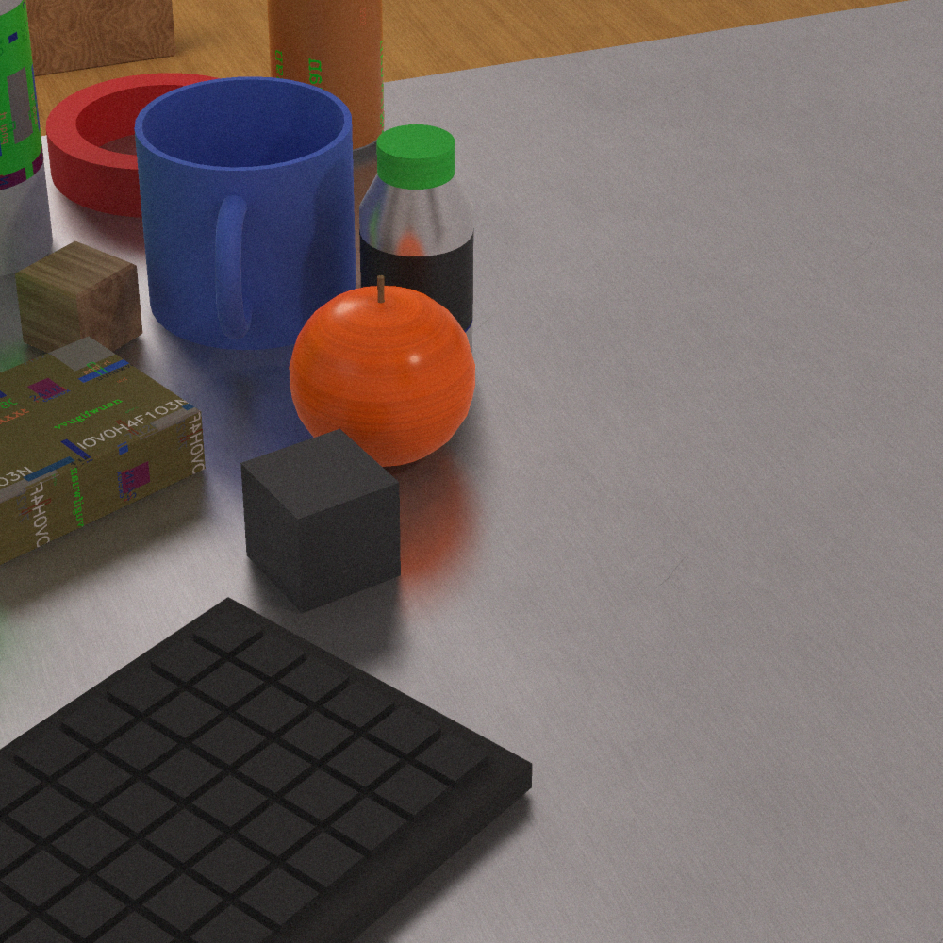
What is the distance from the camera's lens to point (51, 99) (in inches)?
130.41

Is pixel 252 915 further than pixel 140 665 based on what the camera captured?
No

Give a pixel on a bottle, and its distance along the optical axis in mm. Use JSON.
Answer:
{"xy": [420, 221], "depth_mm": 838}

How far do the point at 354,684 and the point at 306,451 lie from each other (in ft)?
0.337

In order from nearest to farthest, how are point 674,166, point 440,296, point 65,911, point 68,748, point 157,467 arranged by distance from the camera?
point 65,911 < point 68,748 < point 157,467 < point 440,296 < point 674,166

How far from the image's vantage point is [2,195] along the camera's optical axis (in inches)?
36.34

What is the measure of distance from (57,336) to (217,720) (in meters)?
0.252

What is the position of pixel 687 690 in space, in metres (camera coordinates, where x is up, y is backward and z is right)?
(-0.072, -0.718, 0.071)

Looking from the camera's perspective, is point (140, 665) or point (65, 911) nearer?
point (65, 911)

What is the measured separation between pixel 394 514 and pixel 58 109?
36.7 centimetres

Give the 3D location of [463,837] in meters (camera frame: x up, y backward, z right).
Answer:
(-0.109, -0.653, -0.002)

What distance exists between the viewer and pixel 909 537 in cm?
78.9

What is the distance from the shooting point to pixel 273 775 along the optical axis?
658 millimetres

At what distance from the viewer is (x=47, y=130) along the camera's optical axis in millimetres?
1005

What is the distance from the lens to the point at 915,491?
32.00 inches

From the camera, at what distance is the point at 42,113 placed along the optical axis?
327.2 centimetres

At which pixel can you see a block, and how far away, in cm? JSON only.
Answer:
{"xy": [322, 520], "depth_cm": 73.4}

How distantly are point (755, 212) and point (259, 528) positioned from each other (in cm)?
34.0

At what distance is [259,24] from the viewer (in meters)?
3.554
